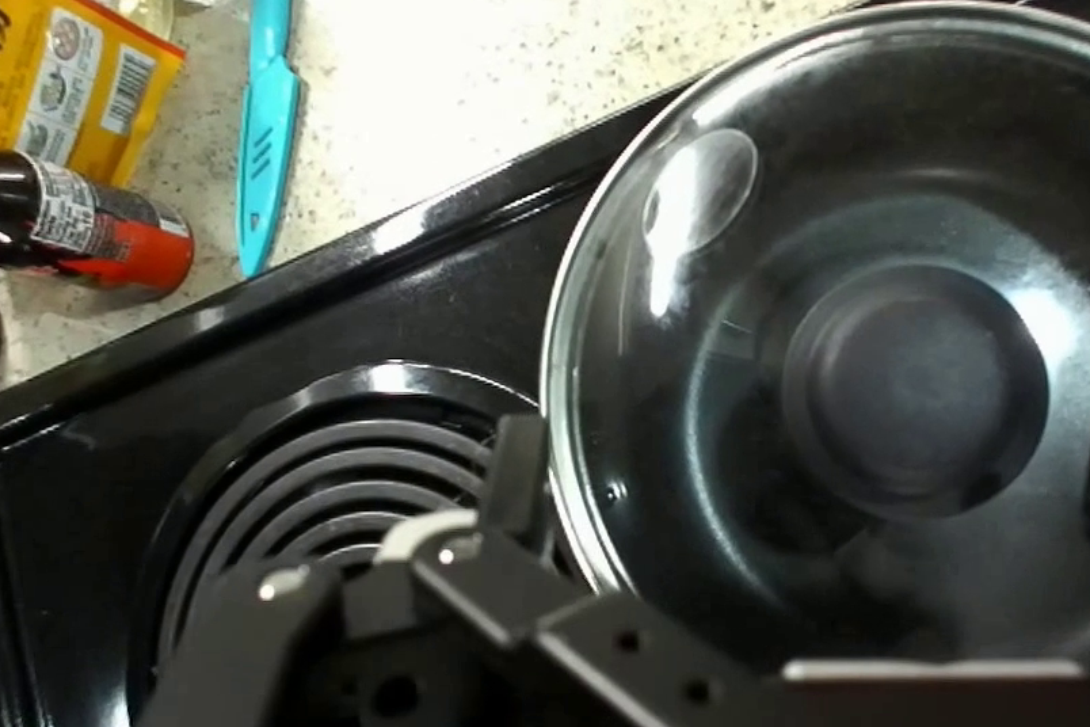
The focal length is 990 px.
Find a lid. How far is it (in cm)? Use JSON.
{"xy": [1075, 227], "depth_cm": 25.9}
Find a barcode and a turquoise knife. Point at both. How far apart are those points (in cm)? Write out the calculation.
Barcode: pixel (136, 64), depth ≈ 48.3 cm
Turquoise knife: pixel (274, 84), depth ≈ 47.6 cm
Gap in the image plane ≈ 7.1 cm
Depth gap = 48.3 - 47.6 = 0.7 cm
Distance = sqrt(gap in the image plane^2 + depth gap^2) = sqrt(7.1^2 + 0.7^2) = 7.1 cm
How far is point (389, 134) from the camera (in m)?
0.47
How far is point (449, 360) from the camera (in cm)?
39.7
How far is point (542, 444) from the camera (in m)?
0.15
